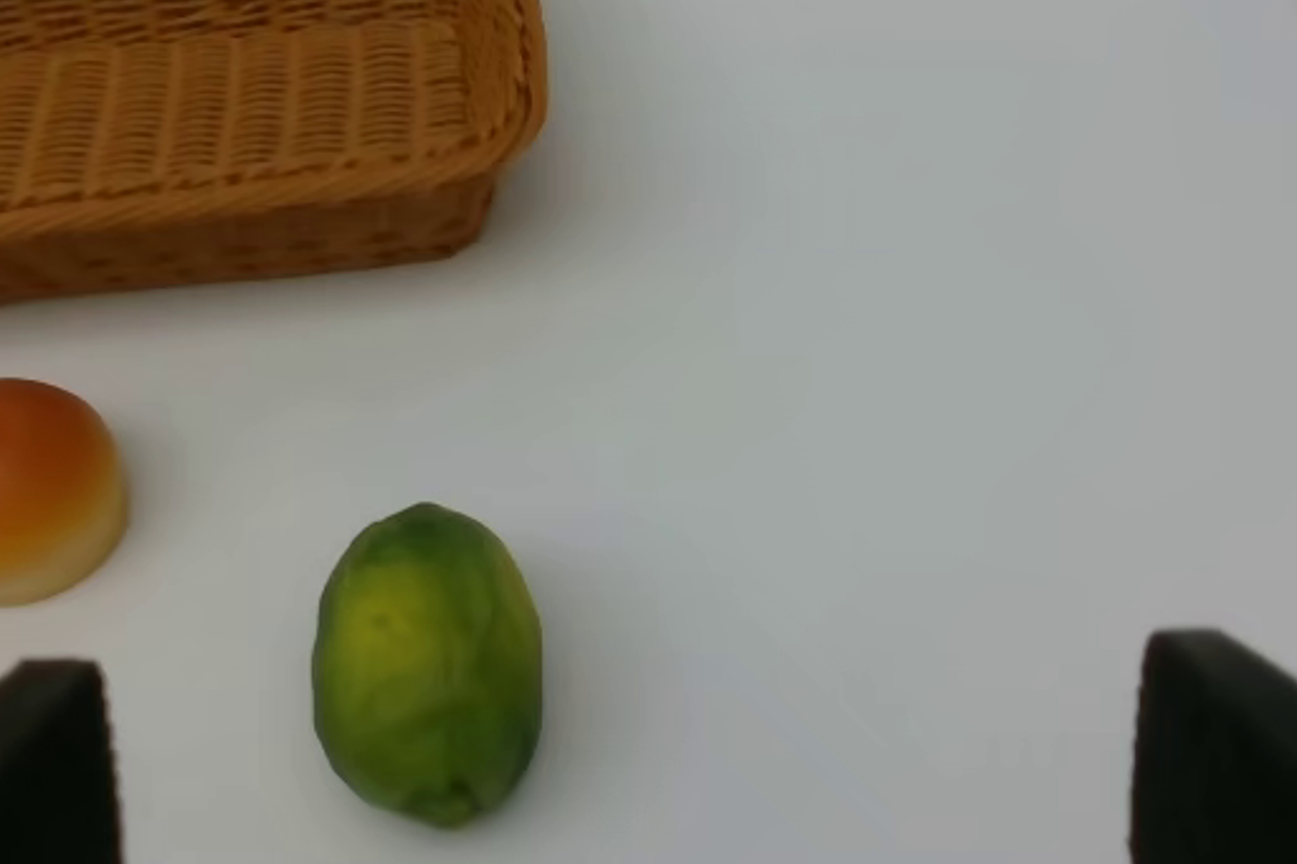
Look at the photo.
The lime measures 5.7 cm across.
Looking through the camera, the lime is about 36.9 cm away.
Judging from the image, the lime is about 8.1 cm long.
